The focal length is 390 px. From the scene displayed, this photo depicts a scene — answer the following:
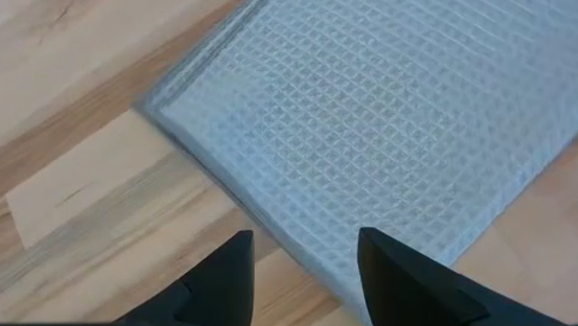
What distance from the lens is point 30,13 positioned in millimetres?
292

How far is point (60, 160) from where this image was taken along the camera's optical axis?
254 mm

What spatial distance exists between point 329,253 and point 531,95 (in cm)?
14.0

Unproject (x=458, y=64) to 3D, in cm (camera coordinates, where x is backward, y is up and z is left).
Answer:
(-23.0, 5.6, -9.7)

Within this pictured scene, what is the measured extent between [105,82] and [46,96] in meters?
0.047

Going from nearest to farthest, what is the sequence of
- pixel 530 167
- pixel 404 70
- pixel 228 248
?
pixel 228 248, pixel 530 167, pixel 404 70

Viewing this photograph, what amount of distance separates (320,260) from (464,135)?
0.105 m

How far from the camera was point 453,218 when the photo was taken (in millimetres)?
208

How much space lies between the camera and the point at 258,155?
23.4 centimetres

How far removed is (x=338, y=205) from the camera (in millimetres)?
219

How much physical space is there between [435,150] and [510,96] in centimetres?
5.1

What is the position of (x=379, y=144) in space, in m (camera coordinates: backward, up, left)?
(-0.224, 0.010, -0.051)

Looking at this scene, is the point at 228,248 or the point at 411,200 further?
the point at 411,200

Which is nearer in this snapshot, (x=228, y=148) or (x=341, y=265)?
(x=341, y=265)

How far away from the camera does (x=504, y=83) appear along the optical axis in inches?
8.80

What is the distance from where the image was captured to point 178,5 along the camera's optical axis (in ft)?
0.894

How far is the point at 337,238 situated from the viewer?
213mm

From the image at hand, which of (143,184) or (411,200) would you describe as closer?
(411,200)

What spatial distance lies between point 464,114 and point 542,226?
0.228ft

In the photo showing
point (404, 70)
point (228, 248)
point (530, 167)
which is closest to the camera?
point (228, 248)

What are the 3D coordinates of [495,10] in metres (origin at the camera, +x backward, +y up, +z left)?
(-0.236, 0.089, -0.120)

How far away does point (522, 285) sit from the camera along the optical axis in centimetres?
19.5

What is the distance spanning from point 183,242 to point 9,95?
0.180 meters
